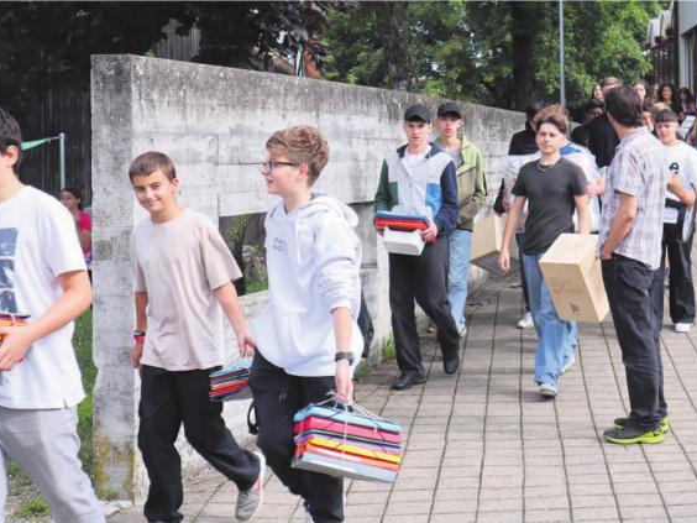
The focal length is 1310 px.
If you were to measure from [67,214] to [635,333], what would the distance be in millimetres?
3731

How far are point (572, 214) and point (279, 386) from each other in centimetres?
401

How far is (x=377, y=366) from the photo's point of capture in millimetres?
10007

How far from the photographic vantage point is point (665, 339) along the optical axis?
33.7 feet

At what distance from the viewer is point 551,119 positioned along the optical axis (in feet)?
28.1

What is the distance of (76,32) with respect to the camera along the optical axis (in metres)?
18.9

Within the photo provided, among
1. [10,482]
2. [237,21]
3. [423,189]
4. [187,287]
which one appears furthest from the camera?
[237,21]

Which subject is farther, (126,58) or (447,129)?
(447,129)

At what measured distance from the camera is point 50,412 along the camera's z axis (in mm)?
4503

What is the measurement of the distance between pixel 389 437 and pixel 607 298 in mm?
3267

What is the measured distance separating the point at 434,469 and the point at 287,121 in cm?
256

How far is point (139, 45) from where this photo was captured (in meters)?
18.4

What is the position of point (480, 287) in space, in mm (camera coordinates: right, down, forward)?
(1417, 279, 14046)

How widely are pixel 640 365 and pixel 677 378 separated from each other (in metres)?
1.76

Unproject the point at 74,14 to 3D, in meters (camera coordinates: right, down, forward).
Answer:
(-3.96, -3.57, 18.90)

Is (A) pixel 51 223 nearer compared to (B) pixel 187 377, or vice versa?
(A) pixel 51 223

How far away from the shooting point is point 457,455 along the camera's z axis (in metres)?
7.09

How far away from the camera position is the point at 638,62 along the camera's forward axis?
146 feet

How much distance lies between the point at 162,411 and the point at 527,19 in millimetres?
31247

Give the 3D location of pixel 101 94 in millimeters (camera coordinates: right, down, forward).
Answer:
(-1176, -796, 6234)

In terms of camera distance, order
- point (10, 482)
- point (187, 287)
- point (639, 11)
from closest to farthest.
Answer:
point (187, 287), point (10, 482), point (639, 11)

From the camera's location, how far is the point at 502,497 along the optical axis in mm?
6234

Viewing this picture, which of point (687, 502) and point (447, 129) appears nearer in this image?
point (687, 502)
